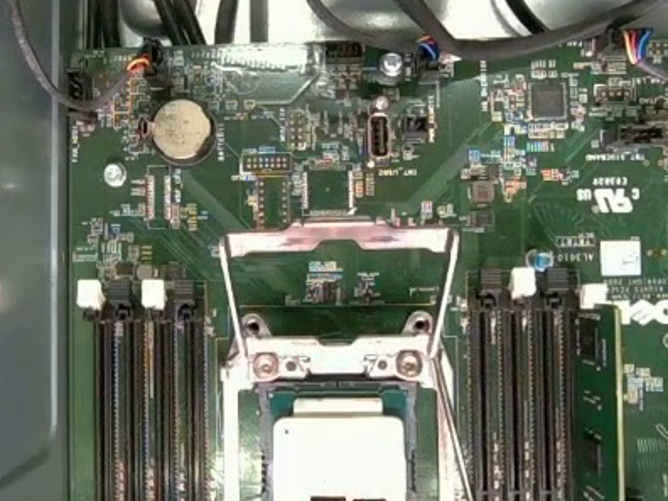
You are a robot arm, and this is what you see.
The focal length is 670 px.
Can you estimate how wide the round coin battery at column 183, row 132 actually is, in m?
0.023

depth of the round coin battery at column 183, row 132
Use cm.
22.1

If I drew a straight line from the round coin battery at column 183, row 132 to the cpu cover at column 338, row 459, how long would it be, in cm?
11.8

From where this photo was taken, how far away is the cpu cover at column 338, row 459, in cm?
21.2

